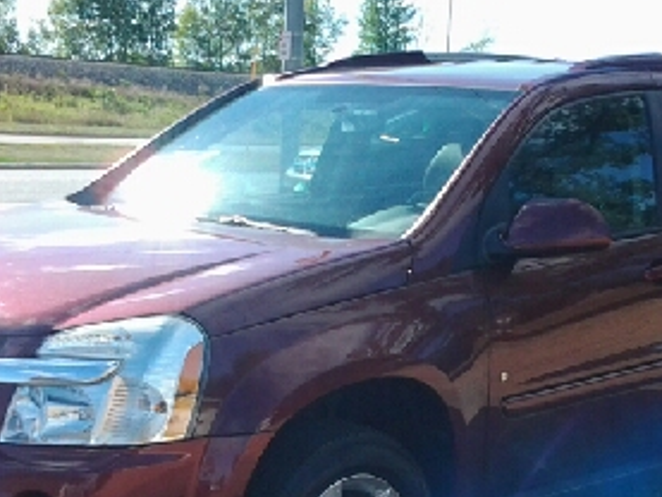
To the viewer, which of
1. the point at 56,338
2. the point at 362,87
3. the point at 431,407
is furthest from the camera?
the point at 362,87

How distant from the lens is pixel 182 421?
11.4 feet

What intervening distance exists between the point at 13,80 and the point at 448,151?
73631 mm

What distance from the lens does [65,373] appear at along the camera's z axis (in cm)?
343

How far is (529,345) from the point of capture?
436cm

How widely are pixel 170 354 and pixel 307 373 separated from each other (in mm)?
404

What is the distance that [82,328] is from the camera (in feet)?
11.5

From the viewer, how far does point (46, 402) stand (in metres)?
3.43

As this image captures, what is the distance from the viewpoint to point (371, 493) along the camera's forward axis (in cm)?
399

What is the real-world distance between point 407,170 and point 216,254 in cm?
83

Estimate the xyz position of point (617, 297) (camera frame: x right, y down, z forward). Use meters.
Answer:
(0.97, 0.17, 4.68)

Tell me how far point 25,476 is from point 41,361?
0.29 metres

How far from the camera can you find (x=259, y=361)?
3607 millimetres

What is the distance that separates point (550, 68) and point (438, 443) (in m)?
1.51

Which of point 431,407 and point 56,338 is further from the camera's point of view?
point 431,407

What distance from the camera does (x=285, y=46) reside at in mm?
17017

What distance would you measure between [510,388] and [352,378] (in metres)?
0.71

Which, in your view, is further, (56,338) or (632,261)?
(632,261)

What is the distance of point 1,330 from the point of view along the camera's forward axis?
3.50m

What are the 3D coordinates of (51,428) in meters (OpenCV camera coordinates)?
(-0.69, 0.44, 3.41)

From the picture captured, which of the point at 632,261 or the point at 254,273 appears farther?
the point at 632,261

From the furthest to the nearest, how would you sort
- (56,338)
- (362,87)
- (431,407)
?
(362,87)
(431,407)
(56,338)

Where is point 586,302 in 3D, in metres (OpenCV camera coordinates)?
(0.84, 0.18, 4.56)
